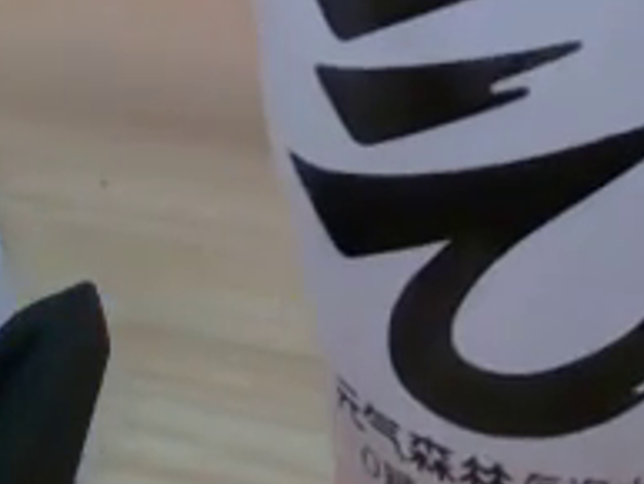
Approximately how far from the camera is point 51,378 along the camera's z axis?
108 millimetres

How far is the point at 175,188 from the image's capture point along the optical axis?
33.7cm

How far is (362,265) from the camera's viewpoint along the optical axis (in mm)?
95

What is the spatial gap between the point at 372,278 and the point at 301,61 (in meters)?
0.019

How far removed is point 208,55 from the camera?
406mm

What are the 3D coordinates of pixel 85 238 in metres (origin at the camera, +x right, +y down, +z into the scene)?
(-0.066, 0.000, 0.318)

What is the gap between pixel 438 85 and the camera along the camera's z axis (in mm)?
83

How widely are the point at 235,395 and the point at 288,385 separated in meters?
0.013

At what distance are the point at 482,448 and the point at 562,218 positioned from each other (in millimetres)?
25

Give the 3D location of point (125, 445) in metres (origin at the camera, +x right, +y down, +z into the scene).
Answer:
(-0.043, 0.045, 0.243)

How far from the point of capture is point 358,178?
90 mm

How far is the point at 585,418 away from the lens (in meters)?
0.093

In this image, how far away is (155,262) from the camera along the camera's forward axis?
305mm

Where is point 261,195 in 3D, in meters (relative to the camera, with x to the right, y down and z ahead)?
(-0.017, -0.013, 0.335)

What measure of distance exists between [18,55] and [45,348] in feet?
1.052

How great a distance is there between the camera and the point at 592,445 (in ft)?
0.310
